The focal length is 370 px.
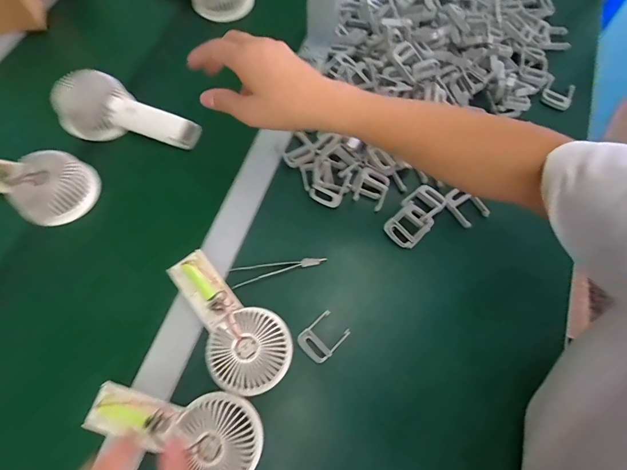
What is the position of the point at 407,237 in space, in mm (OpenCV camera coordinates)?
(115, 2, 445)

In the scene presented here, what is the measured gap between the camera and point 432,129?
32.6 centimetres

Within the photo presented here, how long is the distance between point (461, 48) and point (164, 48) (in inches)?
19.71

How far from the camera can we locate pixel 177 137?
477 millimetres

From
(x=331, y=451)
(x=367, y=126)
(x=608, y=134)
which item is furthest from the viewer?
(x=608, y=134)

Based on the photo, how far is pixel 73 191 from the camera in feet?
1.478

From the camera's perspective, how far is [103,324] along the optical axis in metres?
0.495

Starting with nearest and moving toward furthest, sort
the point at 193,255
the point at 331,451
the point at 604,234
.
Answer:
the point at 604,234 → the point at 193,255 → the point at 331,451

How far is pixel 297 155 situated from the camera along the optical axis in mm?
471

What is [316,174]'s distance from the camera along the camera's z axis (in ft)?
1.492

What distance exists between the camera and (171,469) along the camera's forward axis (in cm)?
26.2

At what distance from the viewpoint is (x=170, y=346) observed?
1.349 feet

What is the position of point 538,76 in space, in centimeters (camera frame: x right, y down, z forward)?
(33.7, -23.7, 54.7)

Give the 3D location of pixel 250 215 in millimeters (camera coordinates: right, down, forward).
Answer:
(-78, -25, 458)

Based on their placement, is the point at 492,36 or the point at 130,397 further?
the point at 492,36

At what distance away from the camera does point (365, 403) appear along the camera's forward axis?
0.560 m

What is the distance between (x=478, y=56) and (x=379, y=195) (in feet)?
0.805

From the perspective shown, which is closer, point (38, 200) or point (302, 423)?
point (38, 200)

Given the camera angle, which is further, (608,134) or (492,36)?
(608,134)

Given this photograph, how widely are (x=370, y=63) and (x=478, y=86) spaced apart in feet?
0.503

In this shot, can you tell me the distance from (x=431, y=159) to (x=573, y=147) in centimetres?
11.6

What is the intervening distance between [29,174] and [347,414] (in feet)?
1.743

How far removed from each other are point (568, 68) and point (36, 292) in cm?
81.1
